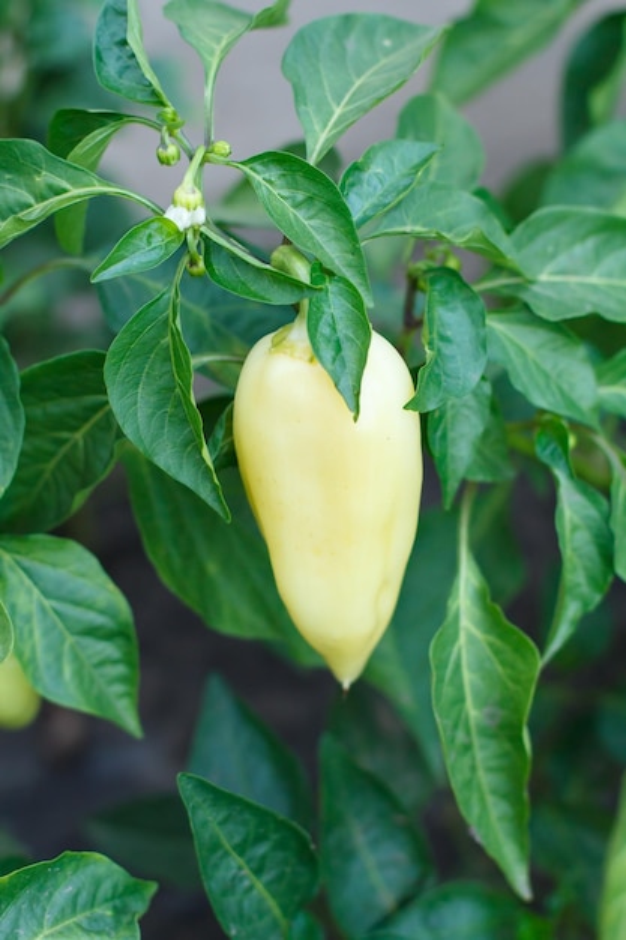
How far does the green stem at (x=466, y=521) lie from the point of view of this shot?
61.4 cm

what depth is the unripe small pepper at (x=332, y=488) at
51.4 cm

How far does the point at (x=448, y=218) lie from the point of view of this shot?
56.0 cm

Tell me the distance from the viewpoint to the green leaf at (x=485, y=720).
57.5 cm

